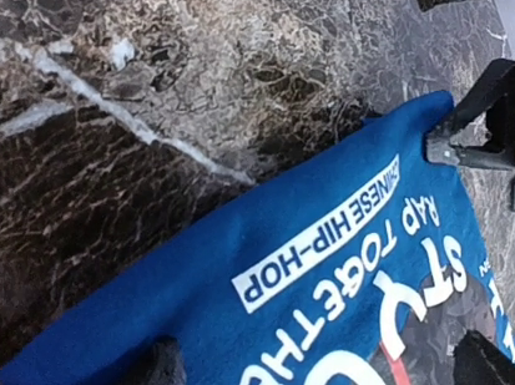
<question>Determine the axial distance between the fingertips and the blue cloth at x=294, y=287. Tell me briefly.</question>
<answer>The blue cloth at x=294, y=287: 1.1 in.</answer>
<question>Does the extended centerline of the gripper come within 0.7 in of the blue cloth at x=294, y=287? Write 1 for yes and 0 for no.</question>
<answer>1</answer>
